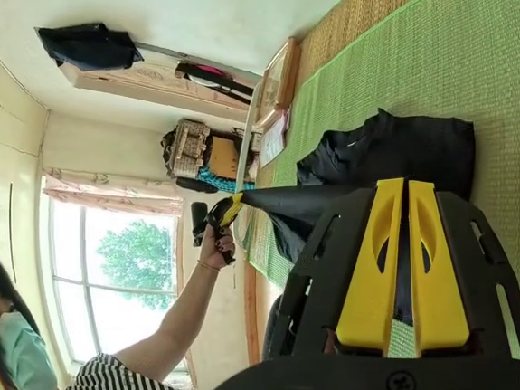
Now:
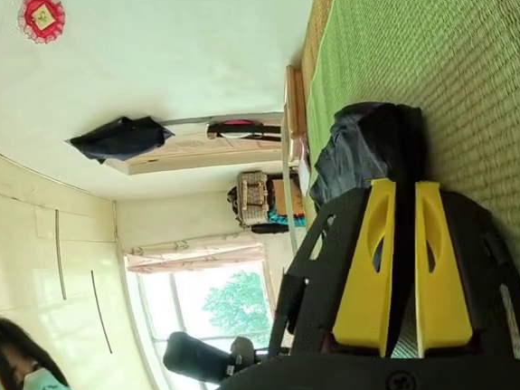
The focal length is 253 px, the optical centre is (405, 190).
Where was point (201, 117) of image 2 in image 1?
[176, 51]
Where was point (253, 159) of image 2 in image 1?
[200, 109]
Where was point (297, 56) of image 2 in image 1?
[304, 31]
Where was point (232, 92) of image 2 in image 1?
[222, 39]
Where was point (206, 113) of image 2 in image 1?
[183, 50]
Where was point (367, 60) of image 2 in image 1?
[425, 94]
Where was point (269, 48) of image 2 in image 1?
[282, 13]
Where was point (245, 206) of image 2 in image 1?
[179, 155]
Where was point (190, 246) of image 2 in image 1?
[109, 182]
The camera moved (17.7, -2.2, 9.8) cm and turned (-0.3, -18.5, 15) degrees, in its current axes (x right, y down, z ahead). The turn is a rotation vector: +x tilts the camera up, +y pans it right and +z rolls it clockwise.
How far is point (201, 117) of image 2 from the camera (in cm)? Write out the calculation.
In image 1: (176, 51)
Lens distortion: too large to triangulate
Estimated depth: about 120.7 cm
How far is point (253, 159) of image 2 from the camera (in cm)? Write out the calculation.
In image 1: (200, 109)
Lens distortion: too large to triangulate
Estimated depth: about 218.9 cm
